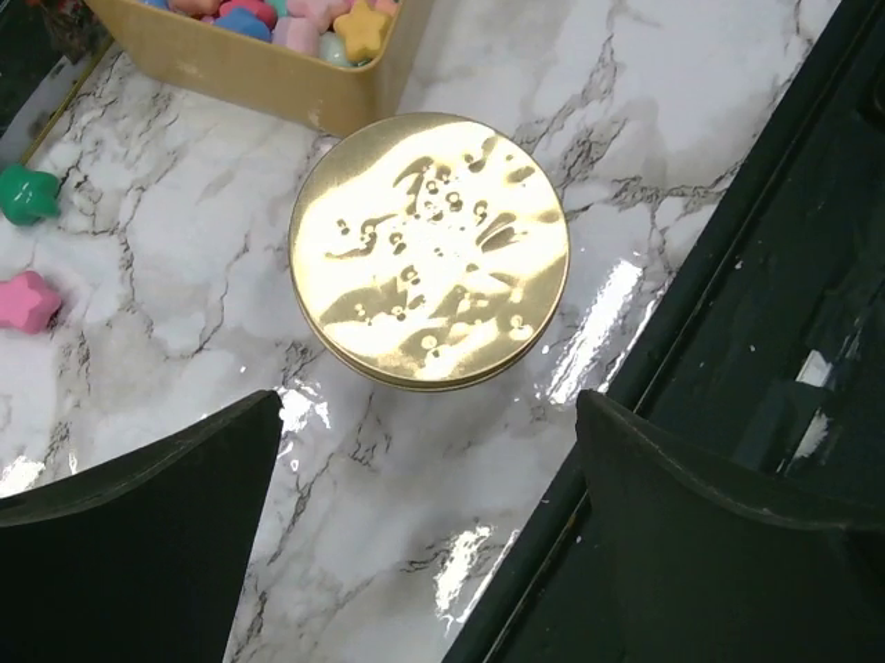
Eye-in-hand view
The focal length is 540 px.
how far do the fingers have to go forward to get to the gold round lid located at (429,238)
about 1.7 inches
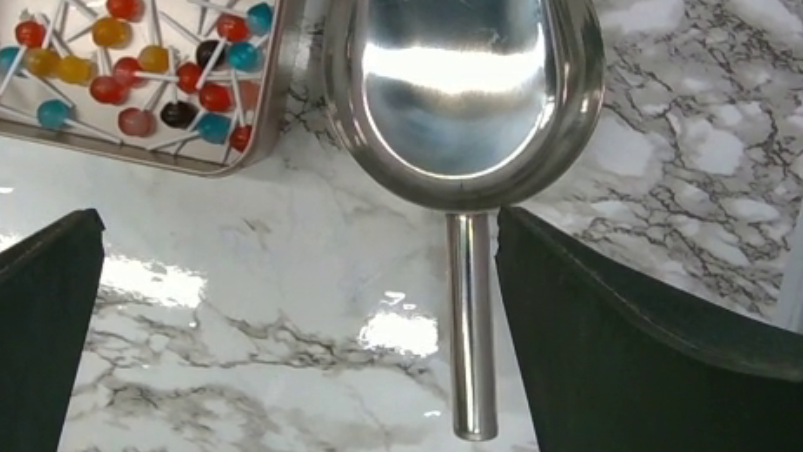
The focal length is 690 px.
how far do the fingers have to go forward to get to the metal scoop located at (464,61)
about 5.4 inches
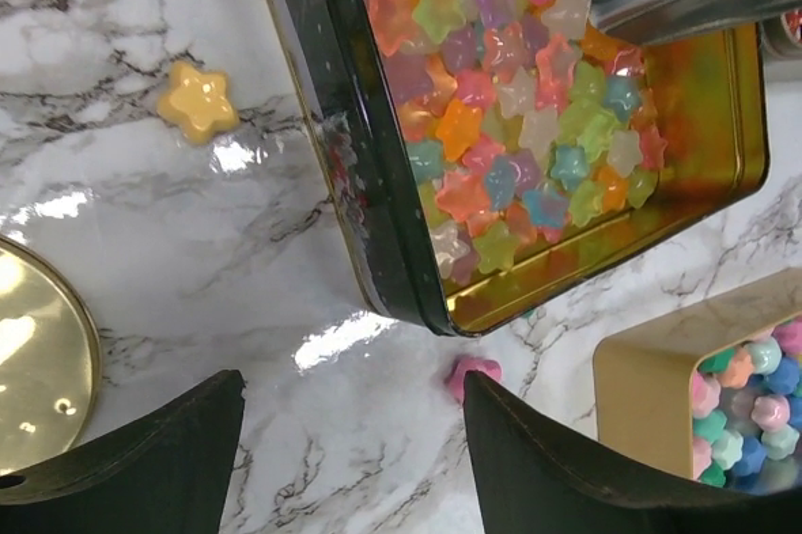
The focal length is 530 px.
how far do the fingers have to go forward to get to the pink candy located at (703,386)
about 2.7 inches
